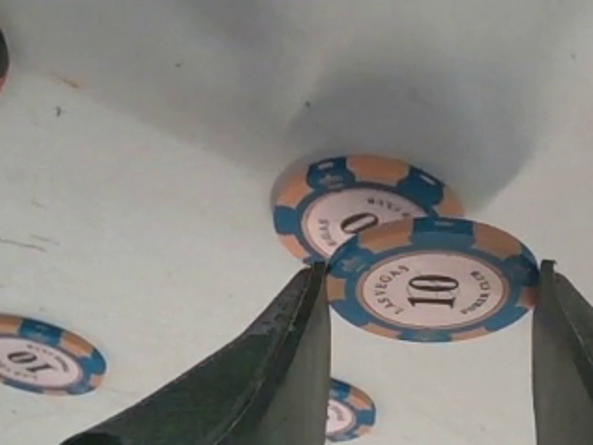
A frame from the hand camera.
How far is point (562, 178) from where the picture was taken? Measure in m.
0.152 m
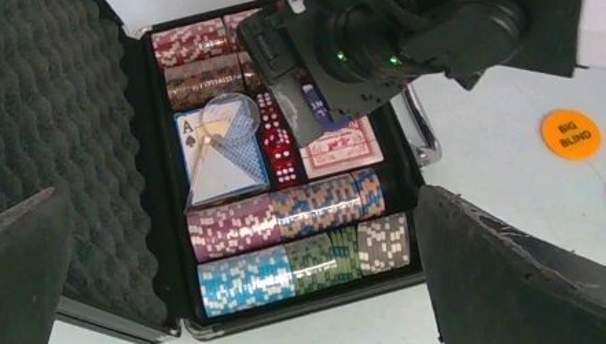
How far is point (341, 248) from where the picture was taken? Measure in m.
0.447 m
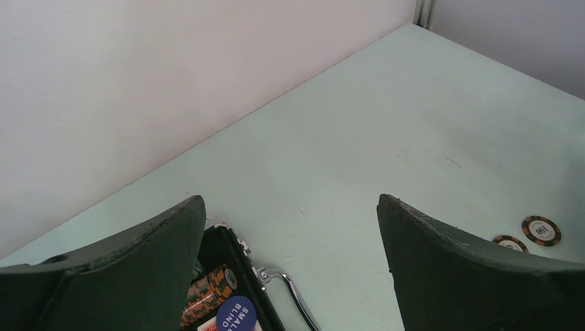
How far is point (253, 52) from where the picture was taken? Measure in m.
0.504 m
